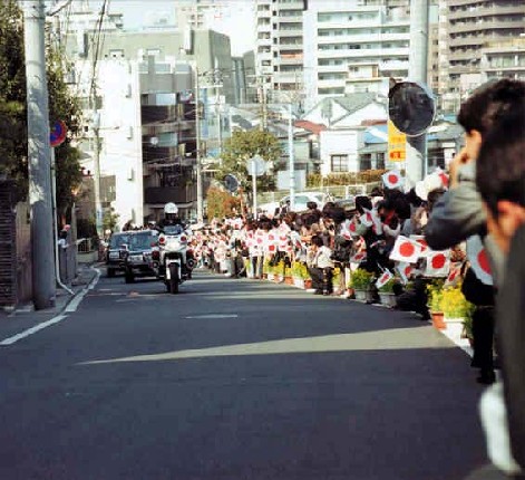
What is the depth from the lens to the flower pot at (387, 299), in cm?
1835.9
